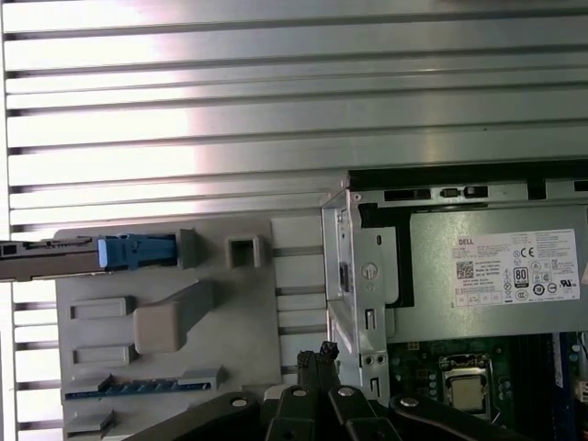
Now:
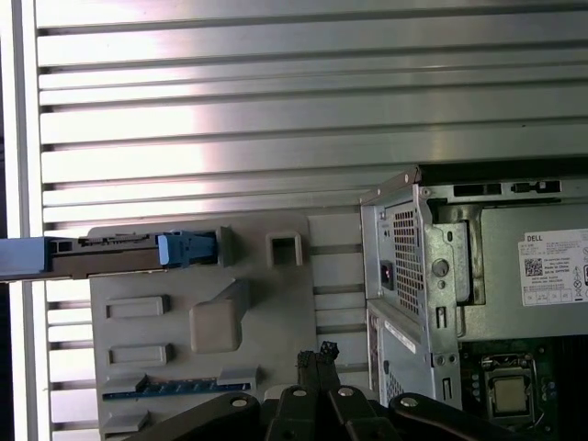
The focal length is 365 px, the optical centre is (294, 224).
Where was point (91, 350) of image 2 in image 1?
[57, 350]
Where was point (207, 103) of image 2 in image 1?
[172, 107]
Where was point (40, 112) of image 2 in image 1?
[7, 116]
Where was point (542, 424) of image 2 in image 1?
[498, 423]
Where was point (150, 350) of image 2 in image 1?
[113, 350]
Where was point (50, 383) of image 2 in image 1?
[17, 383]
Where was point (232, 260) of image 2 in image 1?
[195, 262]
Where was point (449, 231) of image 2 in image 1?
[378, 235]
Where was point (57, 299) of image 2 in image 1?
[24, 300]
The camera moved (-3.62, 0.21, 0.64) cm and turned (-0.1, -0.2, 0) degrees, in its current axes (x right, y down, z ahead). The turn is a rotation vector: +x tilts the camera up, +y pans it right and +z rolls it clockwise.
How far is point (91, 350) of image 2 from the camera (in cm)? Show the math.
Same point in image 1: (57, 350)
Lens distortion: small
Without the rotation = (57, 350) rotated by (0.1, 0.2, 0) degrees = (59, 349)
Parallax in x = 59 − 91 = -32 px
Pixels from centre = 59 − 294 = -235 px
Depth = (focal length × move right − pixels from centre × move ahead) ÷ parallax = (365 × (-3.62) − (-235) × 0.64) ÷ (-32) = (-1321.3 − (-150.4)) ÷ (-32) = -1170.9 ÷ (-32) = 36.6 cm
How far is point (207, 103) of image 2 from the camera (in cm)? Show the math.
Same point in image 1: (172, 107)
Lens distortion: small
Without the rotation = (172, 107) rotated by (0.1, 0.2, 0) degrees = (173, 106)
Parallax in x = 173 − 207 = -34 px
Pixels from centre = 173 − 294 = -121 px
Depth = (focal length × move right − pixels from centre × move ahead) ÷ parallax = (365 × (-3.62) − (-121) × 0.64) ÷ (-34) = (-1321.3 − (-77.44)) ÷ (-34) = -1243.86 ÷ (-34) = 36.6 cm
